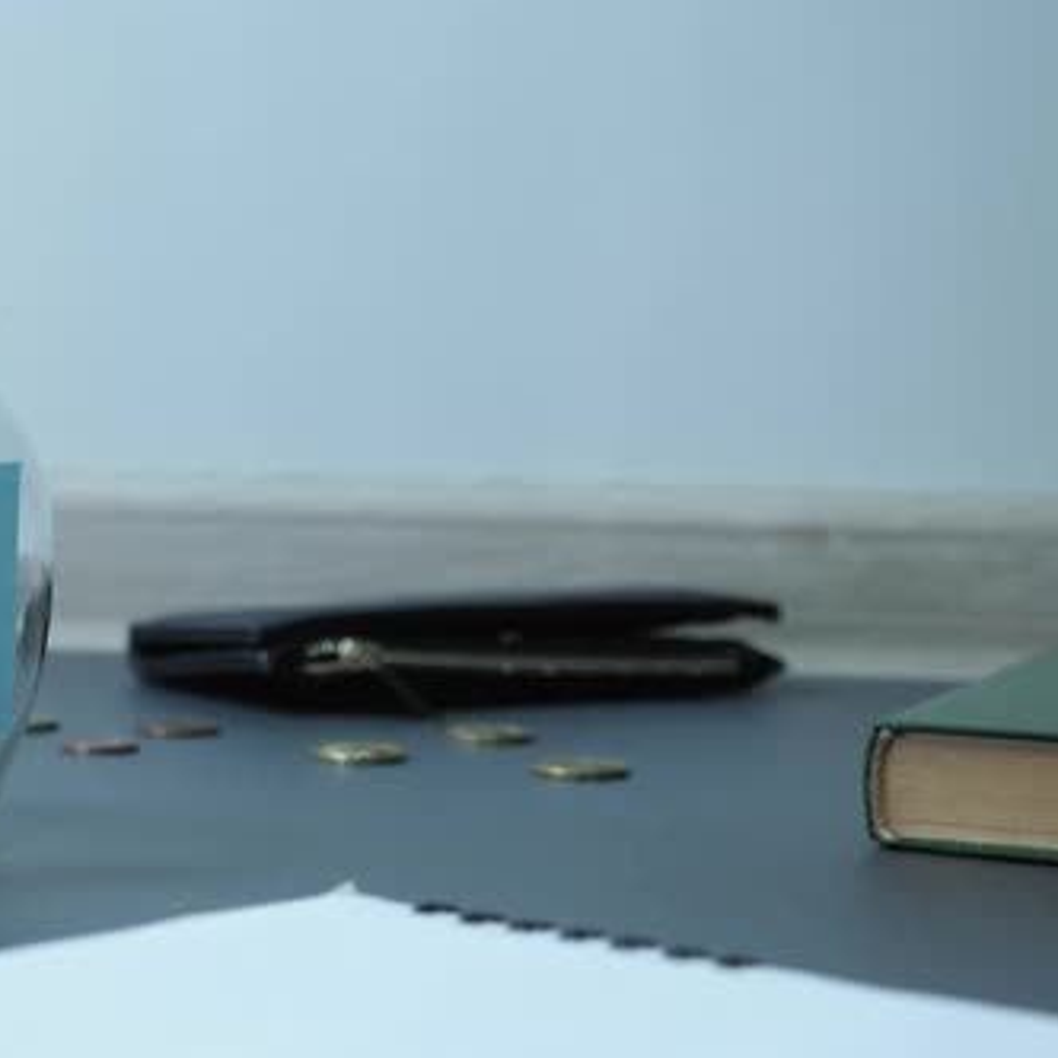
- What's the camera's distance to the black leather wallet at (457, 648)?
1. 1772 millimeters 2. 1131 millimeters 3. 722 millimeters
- 2. 1131 millimeters
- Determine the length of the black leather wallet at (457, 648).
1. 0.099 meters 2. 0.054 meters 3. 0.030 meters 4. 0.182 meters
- 4. 0.182 meters
